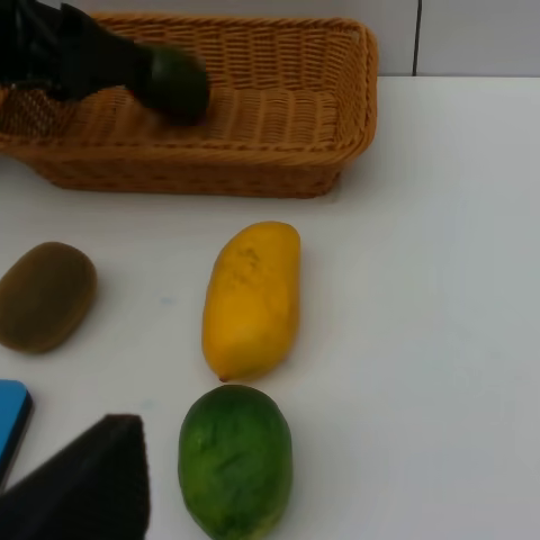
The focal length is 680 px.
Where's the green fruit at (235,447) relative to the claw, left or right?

Left.

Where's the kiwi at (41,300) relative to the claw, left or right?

Left.

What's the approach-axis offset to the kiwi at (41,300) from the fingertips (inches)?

Approximately 11.4 in.

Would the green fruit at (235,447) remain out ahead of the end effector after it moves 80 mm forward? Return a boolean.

True

